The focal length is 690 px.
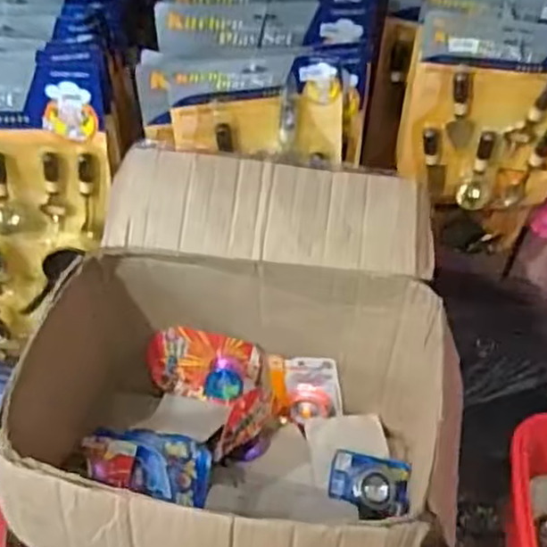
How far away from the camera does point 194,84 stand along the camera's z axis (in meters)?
0.849

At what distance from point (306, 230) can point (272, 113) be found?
15.5cm

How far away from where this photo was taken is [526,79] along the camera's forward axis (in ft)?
2.832

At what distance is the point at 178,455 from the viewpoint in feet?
3.083

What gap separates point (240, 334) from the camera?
100.7cm

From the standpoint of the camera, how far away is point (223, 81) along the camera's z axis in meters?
0.850

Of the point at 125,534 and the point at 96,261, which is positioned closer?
the point at 125,534

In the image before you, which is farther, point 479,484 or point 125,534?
point 479,484

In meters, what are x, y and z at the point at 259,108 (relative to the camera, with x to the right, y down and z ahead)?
(-0.018, -0.206, 0.879)

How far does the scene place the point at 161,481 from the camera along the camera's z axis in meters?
0.935

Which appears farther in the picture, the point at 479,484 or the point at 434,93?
the point at 479,484

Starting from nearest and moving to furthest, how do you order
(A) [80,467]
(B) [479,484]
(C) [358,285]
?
1. (C) [358,285]
2. (A) [80,467]
3. (B) [479,484]

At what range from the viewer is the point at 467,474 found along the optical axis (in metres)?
1.584

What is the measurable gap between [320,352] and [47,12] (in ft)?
1.897

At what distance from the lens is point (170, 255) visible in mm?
880

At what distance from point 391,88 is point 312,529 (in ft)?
2.226

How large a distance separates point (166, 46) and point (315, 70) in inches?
8.33

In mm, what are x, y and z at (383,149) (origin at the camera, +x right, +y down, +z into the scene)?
(175, -197, 1122)

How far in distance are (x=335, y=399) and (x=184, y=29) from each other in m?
0.560

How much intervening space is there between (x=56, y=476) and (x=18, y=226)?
421 millimetres

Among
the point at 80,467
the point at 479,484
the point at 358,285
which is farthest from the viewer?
the point at 479,484

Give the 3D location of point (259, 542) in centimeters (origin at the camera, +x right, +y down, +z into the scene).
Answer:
(-1.4, 25.7, 65.1)

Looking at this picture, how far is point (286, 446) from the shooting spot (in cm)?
100.3
